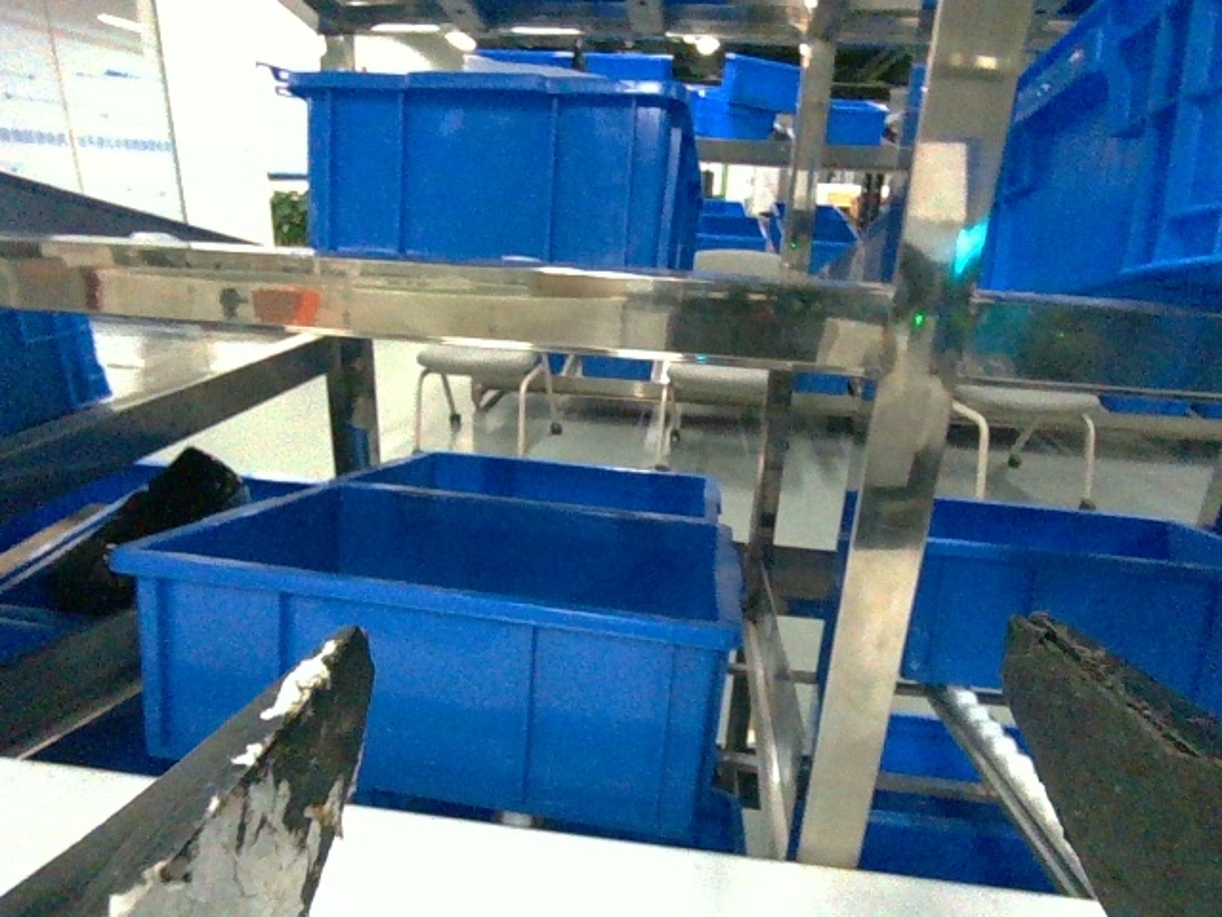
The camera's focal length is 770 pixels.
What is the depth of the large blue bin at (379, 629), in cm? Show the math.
Actual size ~ 44.2 cm
Endpoints: (138, 589), (722, 686)
Apparent size = sqrt((722 - 138)**2 + (686 - 589)**2) = 592 px
Depth = focal length * actual size / apparent size = 770 * 44.2 / 592 = 57.5 cm
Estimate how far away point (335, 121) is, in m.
0.68
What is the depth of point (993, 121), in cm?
33.2
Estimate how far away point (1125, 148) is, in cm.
41.4
